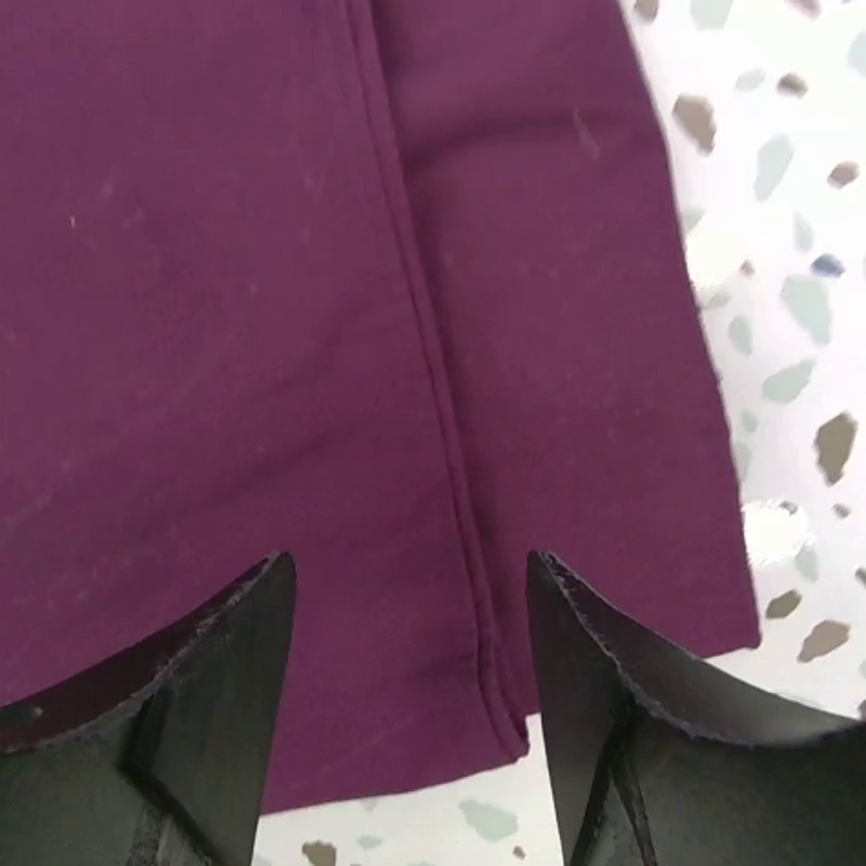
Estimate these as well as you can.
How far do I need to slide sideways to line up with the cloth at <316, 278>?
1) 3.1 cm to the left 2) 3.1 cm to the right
1

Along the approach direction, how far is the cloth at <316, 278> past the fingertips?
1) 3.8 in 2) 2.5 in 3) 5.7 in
1

